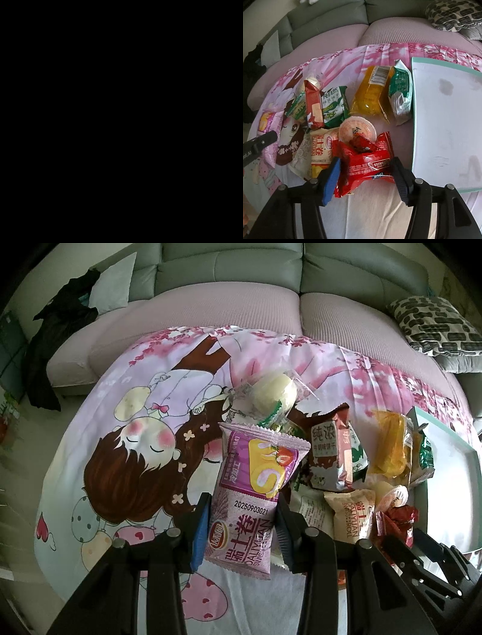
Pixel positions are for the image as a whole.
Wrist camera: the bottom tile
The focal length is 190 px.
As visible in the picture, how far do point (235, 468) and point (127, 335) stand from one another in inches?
24.51

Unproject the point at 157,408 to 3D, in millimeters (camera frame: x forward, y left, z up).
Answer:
(230, 112, 57)

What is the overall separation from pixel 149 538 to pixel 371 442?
0.293 m

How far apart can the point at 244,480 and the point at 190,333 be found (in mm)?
358

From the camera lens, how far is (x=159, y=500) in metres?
0.182

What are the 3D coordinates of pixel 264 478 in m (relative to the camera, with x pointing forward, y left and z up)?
(0.104, -0.014, -0.016)

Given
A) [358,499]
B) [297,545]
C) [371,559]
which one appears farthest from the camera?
[358,499]

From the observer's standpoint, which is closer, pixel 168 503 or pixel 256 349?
pixel 168 503

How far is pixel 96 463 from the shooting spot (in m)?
0.197

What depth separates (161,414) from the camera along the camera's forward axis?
0.741 feet

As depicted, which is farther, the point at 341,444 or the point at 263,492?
the point at 341,444

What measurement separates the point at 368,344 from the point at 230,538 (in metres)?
0.505

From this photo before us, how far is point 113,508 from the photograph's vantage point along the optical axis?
173 mm

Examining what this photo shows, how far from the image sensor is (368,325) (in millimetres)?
365

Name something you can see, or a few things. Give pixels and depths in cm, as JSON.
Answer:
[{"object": "cloth-covered table", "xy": [126, 411], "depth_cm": 23.1}, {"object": "purple Swiss-roll packet", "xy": [254, 493], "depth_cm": 10.1}]

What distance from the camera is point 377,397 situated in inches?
9.26

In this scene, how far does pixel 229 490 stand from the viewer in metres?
0.103

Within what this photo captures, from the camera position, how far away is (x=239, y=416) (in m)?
0.223
